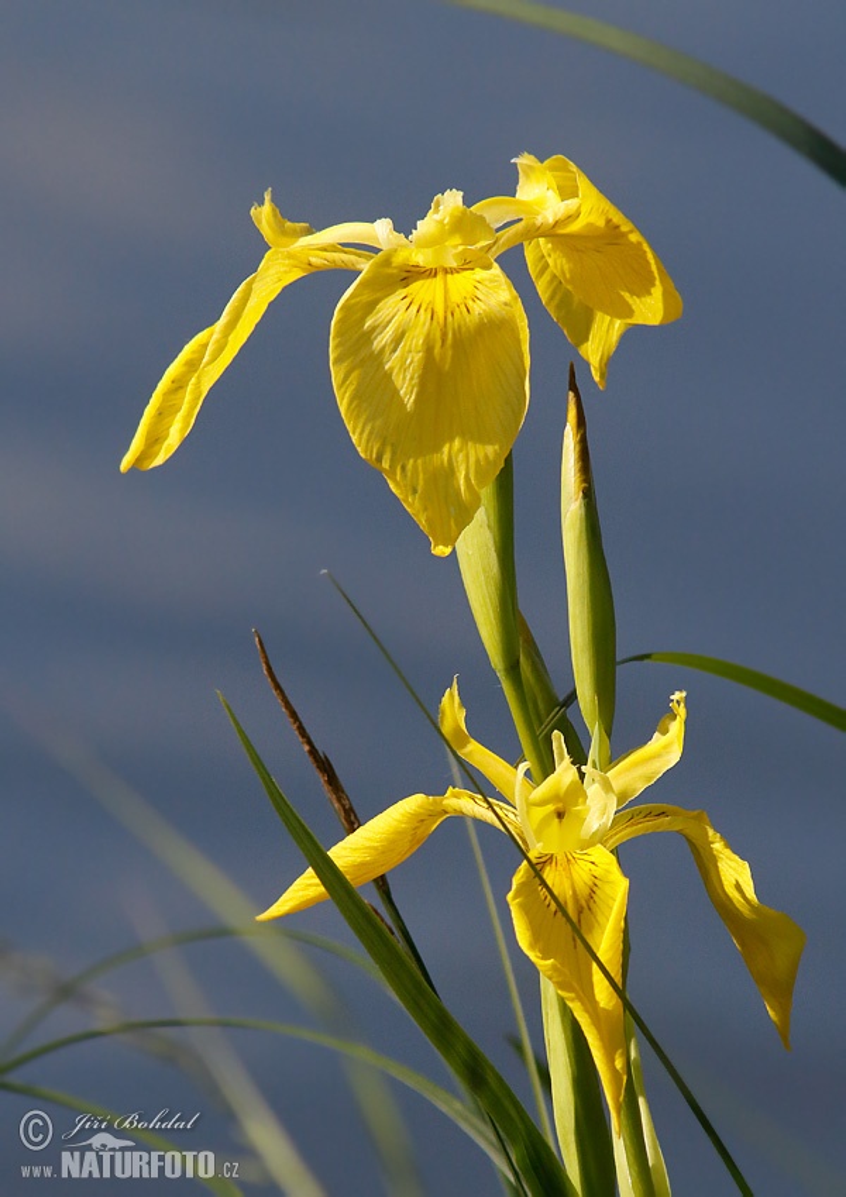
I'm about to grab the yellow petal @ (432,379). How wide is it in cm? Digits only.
2.9
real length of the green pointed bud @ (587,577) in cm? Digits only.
6.6
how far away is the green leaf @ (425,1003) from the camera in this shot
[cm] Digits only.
26.6
